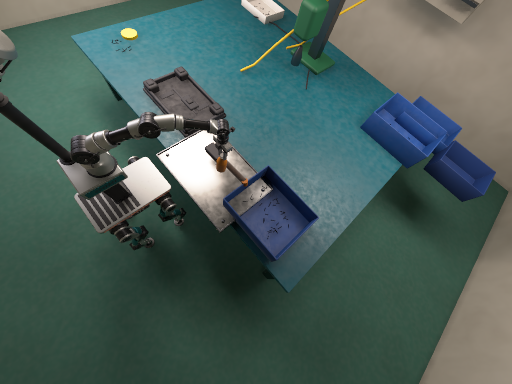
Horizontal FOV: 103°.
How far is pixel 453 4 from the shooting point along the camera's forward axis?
2210 millimetres

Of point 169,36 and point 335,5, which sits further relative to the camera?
point 169,36

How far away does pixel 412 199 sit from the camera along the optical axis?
2.77 m

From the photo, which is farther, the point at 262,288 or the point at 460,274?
the point at 460,274

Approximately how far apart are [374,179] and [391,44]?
2690 millimetres

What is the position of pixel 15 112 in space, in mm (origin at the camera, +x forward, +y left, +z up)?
(819, 971, 321)

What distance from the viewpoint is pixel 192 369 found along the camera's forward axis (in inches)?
67.24

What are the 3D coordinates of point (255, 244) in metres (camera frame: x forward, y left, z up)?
(1.480, 0.004, -0.383)

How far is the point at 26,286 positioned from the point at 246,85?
2699 millimetres

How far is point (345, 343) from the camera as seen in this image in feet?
6.45

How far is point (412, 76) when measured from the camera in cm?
317.4

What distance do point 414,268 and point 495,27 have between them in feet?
9.70

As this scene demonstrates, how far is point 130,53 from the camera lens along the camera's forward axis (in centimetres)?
200.5

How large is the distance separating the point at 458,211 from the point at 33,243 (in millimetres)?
4960

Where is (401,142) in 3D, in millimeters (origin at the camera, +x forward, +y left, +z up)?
(1896, -1360, 463)

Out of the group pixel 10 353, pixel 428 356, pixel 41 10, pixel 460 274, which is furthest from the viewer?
pixel 41 10

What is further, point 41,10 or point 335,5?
point 41,10

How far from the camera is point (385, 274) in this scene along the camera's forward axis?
7.538 ft

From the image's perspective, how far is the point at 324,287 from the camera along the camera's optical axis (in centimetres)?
213.6

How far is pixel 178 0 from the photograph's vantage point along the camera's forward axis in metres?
3.65

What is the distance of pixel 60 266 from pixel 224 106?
209.6cm

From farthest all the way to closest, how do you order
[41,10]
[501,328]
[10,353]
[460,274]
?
[41,10] > [460,274] > [501,328] > [10,353]

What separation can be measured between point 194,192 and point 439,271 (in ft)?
9.69
